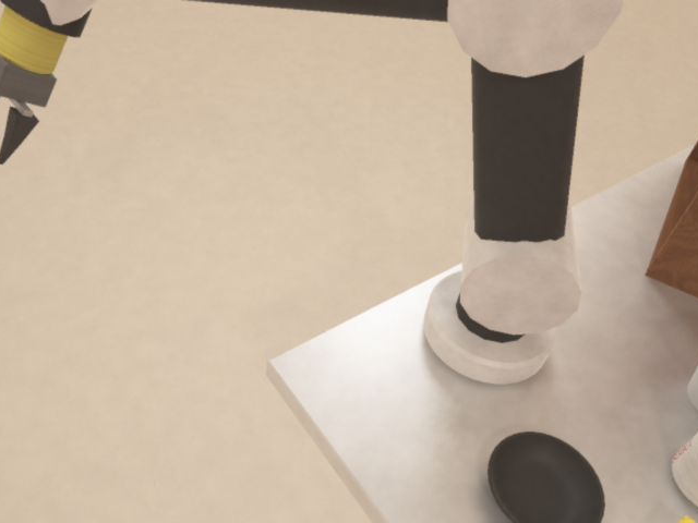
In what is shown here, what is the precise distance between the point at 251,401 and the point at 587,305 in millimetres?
1079

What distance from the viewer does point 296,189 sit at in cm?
223.9

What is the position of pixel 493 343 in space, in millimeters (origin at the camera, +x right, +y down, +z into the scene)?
(144, 82, 621)

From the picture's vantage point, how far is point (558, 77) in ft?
1.41

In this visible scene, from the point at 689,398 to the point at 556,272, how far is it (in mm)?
248

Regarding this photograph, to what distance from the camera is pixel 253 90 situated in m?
2.69

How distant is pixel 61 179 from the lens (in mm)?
2144

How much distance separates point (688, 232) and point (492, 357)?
0.947ft

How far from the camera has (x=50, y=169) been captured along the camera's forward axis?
2.18 metres

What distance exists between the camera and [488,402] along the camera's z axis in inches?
24.12

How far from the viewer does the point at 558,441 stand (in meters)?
0.56

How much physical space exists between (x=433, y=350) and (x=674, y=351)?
269mm

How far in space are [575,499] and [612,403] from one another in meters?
0.12

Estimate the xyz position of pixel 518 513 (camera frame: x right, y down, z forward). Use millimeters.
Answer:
(144, 216, 531)

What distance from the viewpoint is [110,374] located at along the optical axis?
1.61 m

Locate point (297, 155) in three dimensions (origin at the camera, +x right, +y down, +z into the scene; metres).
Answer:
(-0.203, -0.415, 2.385)

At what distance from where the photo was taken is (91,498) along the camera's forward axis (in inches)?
54.38
